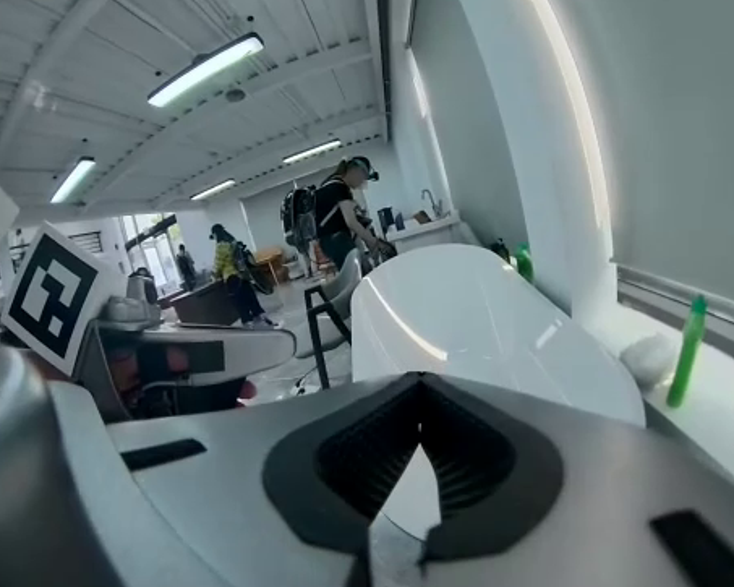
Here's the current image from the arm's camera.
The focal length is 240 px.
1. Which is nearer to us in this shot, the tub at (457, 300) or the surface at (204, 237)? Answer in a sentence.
Out of the tub at (457, 300) and the surface at (204, 237), closest to the camera is the tub at (457, 300).
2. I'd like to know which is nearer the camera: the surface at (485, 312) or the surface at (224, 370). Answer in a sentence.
Comparing the surface at (485, 312) with the surface at (224, 370), the nearer to the camera is the surface at (224, 370).
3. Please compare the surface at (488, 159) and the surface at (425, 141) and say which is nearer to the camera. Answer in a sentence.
Of the surface at (488, 159) and the surface at (425, 141), the lower depth value goes to the surface at (488, 159).
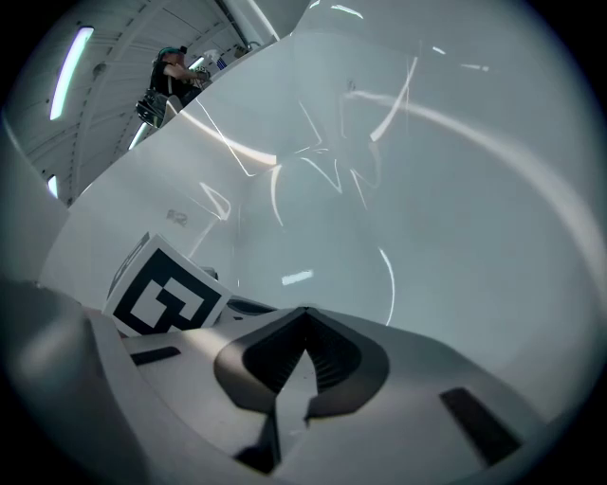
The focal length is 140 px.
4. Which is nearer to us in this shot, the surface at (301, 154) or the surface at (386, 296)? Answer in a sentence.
Out of the surface at (301, 154) and the surface at (386, 296), closest to the camera is the surface at (386, 296).
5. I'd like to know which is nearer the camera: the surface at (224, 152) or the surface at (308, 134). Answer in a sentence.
Comparing the surface at (224, 152) with the surface at (308, 134), the nearer to the camera is the surface at (308, 134).
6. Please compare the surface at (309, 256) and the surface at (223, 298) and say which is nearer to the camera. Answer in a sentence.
Of the surface at (309, 256) and the surface at (223, 298), the lower depth value goes to the surface at (223, 298).
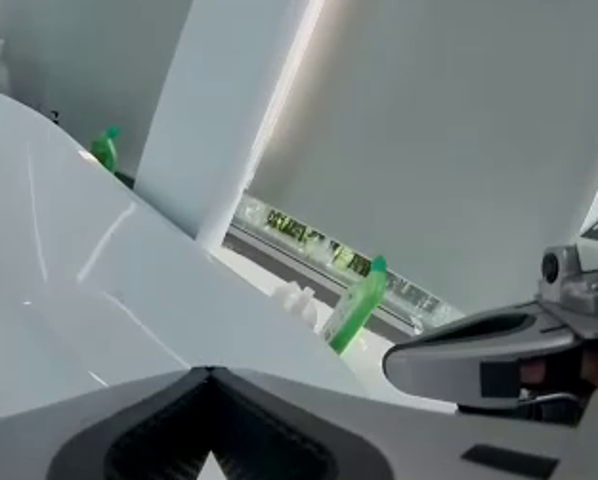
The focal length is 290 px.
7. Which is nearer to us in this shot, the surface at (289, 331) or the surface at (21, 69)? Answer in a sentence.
Out of the surface at (289, 331) and the surface at (21, 69), closest to the camera is the surface at (289, 331).
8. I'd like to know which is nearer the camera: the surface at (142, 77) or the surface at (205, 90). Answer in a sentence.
Comparing the surface at (142, 77) with the surface at (205, 90), the nearer to the camera is the surface at (205, 90).
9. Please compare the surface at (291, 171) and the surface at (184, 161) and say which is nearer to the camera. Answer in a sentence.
Of the surface at (291, 171) and the surface at (184, 161), the lower depth value goes to the surface at (184, 161).
